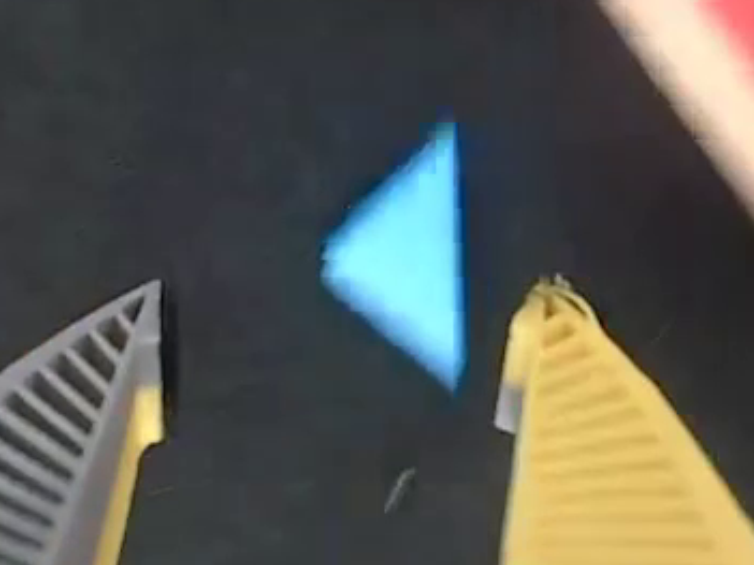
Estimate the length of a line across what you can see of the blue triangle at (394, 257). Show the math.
Physical size ≈ 2.7 cm
Edges: (322, 261), (459, 255)
Apparent size = √((459 - 322)² + (261 - 255)²) = 137 px
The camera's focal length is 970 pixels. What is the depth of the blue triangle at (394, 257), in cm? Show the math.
Depth = focal length · physical size / apparent size = 970 · 2.7 / 137 = 19.1 cm
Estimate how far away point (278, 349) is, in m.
0.206
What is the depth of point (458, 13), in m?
0.178
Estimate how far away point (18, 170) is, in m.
0.206
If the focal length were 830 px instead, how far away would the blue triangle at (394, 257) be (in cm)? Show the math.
Depth = focal length · physical size / apparent size = 830 · 2.7 / 137 = 16.4 cm
